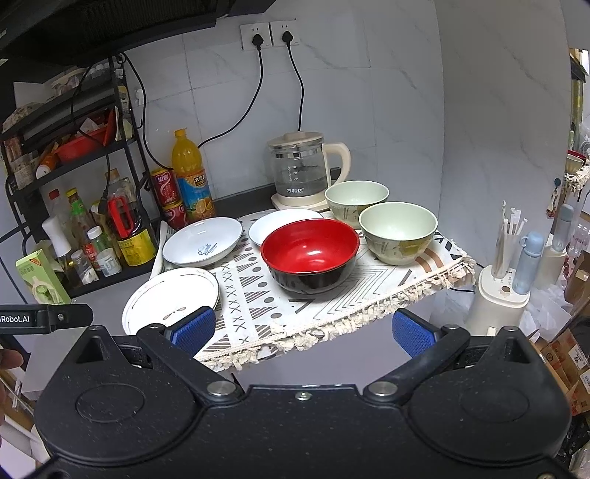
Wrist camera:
* **the surface at column 222, row 146 range from camera:** 72.0 centimetres
* **lens-to-surface at column 189, row 217 distance:** 70.3 centimetres
* **camera-nearest of the surface at column 215, row 295 and the surface at column 173, row 192:** the surface at column 215, row 295
* **camera-nearest of the surface at column 373, row 210 and the surface at column 157, row 131:** the surface at column 373, row 210
* **the surface at column 374, row 227 z distance from camera:** 54.5 centimetres
* **d(the surface at column 173, row 192, the surface at column 373, row 210):** 51.0 centimetres
